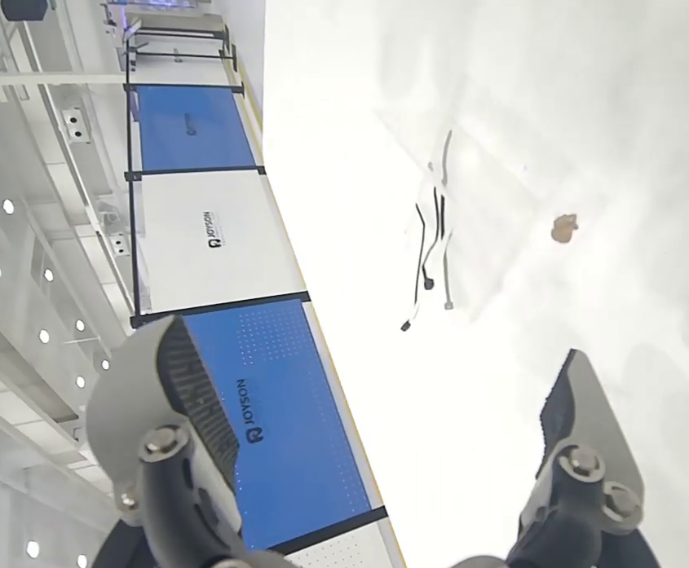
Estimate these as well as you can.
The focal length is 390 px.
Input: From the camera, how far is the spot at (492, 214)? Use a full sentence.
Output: The camera sees the spot at (492, 214) at a depth of 199 millimetres.
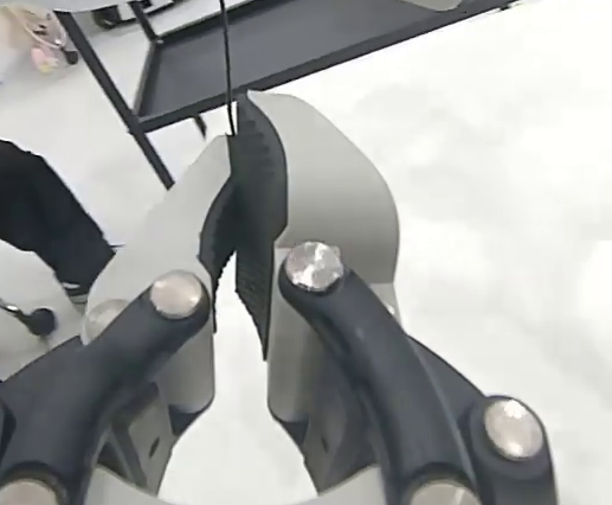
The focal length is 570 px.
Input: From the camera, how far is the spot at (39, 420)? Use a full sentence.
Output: The camera sees the spot at (39, 420) at a depth of 69 millimetres.
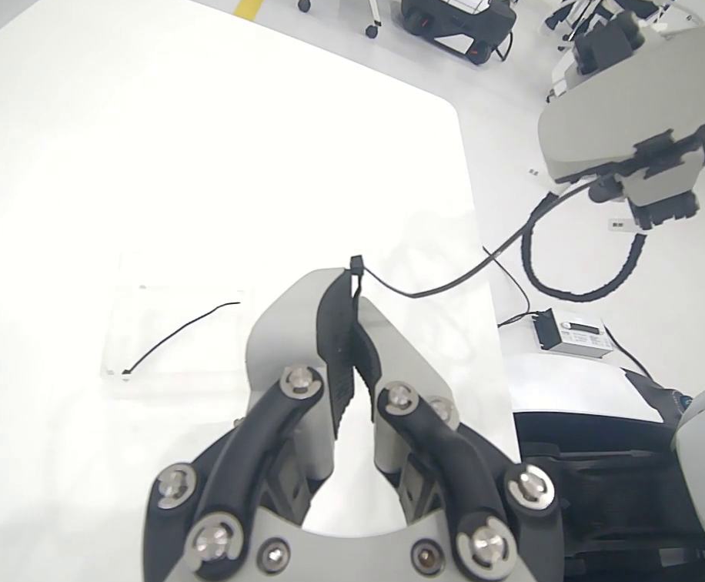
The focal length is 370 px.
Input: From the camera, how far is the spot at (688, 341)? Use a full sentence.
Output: The camera sees the spot at (688, 341) at a depth of 1678 millimetres.
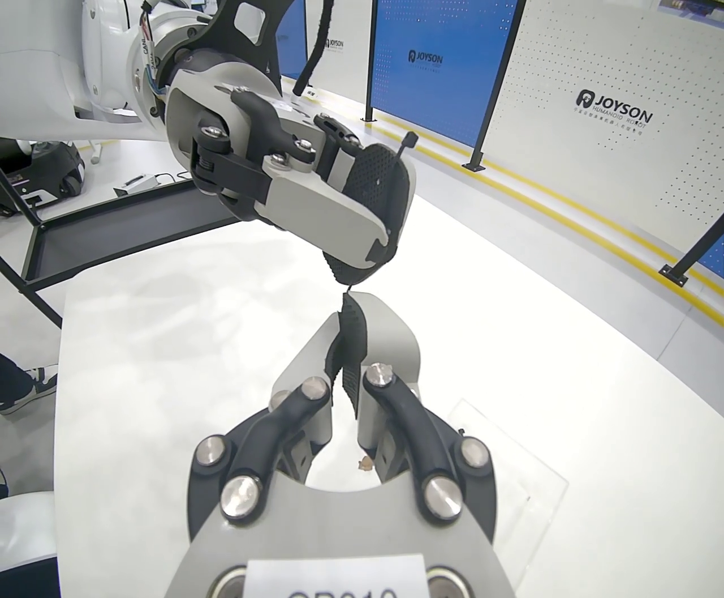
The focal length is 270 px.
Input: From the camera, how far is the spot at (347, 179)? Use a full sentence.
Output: The camera sees the spot at (347, 179) at a depth of 121 millimetres.
